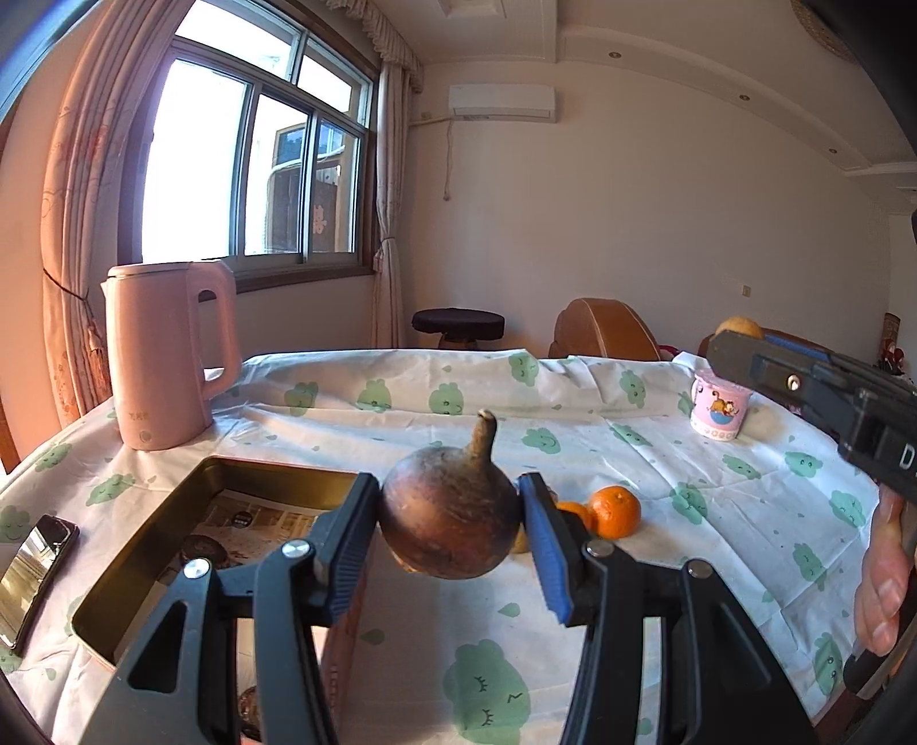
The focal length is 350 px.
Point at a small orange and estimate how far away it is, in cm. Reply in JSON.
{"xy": [616, 508], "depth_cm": 23.8}
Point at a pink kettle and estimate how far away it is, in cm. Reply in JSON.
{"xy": [160, 389], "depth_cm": 30.1}
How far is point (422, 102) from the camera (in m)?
2.07
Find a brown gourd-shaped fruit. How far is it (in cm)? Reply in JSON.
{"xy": [450, 513], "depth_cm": 9.7}
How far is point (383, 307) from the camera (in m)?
2.36
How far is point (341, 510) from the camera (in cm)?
9.2
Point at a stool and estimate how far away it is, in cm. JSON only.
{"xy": [463, 327], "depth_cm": 208.6}
